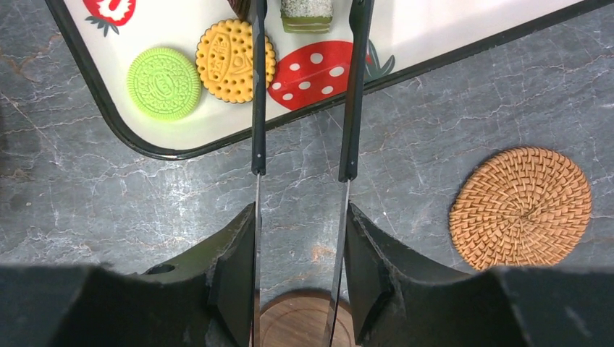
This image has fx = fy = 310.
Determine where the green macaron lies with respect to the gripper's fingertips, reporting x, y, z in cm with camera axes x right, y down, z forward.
(-8.5, -7.1, 4.2)
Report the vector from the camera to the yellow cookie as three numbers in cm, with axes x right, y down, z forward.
(-4.9, -7.4, 19.0)
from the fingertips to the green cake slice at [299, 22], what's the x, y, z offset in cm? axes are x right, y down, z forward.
(-0.2, -10.1, 2.2)
